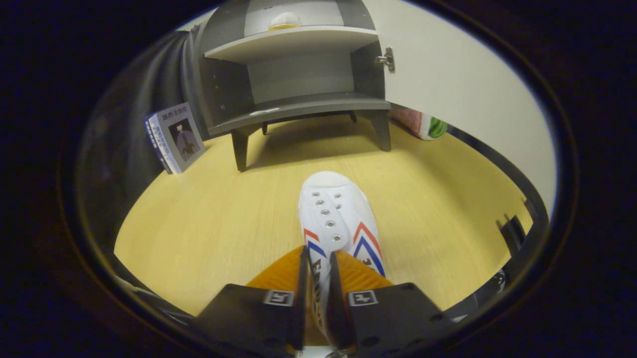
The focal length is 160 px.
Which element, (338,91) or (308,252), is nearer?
(308,252)

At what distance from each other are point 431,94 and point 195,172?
571mm

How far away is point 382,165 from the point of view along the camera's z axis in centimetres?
30.3

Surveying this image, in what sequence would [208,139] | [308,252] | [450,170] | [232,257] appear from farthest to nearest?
[208,139]
[450,170]
[232,257]
[308,252]

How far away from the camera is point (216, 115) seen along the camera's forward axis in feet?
0.79

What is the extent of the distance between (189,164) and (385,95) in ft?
2.04

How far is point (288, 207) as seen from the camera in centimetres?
23.8

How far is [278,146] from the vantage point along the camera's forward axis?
41.1cm

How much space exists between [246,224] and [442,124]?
21.58 inches

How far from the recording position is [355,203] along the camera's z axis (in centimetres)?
18.1

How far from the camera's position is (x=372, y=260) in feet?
0.42

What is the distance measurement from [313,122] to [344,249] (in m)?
0.54

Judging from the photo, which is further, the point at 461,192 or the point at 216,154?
the point at 216,154

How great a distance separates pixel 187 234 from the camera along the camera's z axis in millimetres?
197

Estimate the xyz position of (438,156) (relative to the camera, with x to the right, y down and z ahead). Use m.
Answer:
(0.282, -0.081, 0.318)

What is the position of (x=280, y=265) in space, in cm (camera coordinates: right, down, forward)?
(-3.1, 7.0, 10.7)

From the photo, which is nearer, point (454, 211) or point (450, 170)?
point (454, 211)

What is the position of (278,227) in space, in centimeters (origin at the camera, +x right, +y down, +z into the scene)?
(-5.9, 6.5, 20.9)

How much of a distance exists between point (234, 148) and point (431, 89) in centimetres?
36.9

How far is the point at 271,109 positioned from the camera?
26.3 cm

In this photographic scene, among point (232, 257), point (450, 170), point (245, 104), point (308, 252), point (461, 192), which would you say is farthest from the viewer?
point (245, 104)

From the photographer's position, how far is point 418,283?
124 mm

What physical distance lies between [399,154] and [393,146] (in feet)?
0.15
